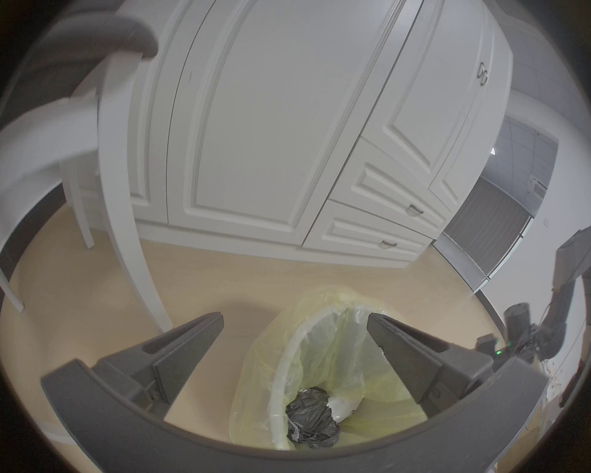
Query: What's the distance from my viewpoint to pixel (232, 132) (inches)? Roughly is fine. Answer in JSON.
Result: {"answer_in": 11}
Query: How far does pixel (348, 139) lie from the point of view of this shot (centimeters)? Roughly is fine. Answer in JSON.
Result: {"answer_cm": 33}
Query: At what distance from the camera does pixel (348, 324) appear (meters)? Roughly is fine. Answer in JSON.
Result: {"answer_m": 0.17}
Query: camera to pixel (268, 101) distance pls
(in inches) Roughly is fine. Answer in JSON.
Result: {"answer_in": 10}
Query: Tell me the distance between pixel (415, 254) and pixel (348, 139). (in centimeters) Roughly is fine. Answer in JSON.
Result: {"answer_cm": 81}
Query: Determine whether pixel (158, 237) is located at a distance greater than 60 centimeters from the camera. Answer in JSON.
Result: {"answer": false}
